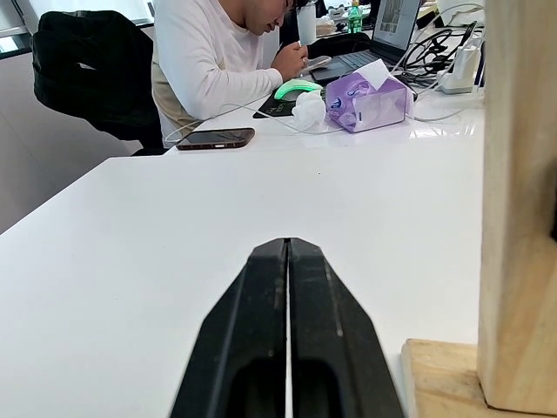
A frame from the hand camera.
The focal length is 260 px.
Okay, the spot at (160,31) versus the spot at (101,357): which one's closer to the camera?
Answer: The spot at (101,357)
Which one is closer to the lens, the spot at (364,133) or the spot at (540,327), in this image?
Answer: The spot at (540,327)
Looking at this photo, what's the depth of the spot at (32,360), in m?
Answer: 0.194 meters
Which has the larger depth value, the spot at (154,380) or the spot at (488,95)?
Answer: The spot at (154,380)
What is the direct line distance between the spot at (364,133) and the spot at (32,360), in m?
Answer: 0.490 meters
